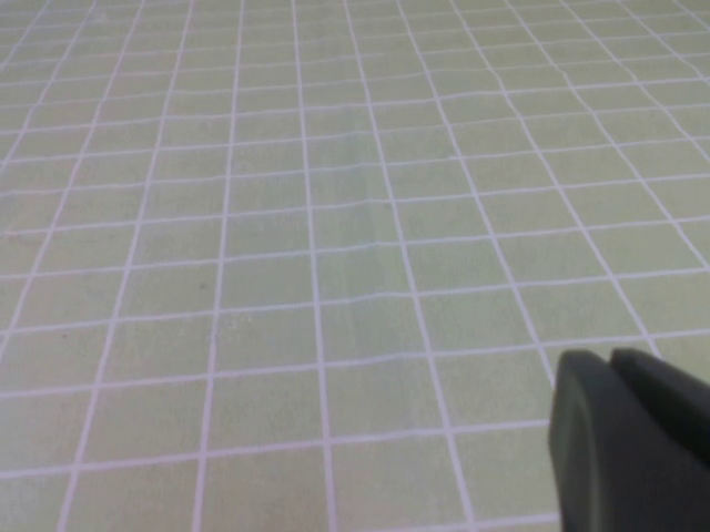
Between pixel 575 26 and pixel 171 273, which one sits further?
pixel 575 26

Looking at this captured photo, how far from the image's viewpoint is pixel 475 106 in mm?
466

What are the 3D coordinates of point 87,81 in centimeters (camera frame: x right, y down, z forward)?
(-20.9, -15.6, 53.4)

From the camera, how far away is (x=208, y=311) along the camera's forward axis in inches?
12.78

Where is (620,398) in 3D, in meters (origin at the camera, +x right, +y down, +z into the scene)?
(0.038, 0.017, 0.095)

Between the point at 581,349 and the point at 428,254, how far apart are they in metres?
0.092

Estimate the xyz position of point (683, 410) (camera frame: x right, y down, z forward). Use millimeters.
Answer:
(45, 18, 93)

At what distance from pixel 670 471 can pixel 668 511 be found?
1.0 cm

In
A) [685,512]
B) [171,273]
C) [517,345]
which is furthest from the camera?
[171,273]

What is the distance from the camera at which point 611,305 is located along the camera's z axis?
31.6 cm

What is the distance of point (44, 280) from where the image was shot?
349 mm

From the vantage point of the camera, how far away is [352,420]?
27.3 cm

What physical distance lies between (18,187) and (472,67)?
32.8 centimetres

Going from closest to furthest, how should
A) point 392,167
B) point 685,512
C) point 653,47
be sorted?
point 685,512
point 392,167
point 653,47

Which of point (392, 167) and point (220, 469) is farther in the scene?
point (392, 167)

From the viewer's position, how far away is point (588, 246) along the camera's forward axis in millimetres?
348

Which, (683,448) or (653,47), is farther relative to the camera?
(653,47)

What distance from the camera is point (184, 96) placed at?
501 mm

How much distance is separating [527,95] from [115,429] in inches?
13.81

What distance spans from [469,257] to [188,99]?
266 mm

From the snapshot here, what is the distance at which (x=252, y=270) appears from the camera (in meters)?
0.346

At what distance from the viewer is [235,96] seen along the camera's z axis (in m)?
0.496

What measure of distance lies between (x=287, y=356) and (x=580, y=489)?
0.682 ft
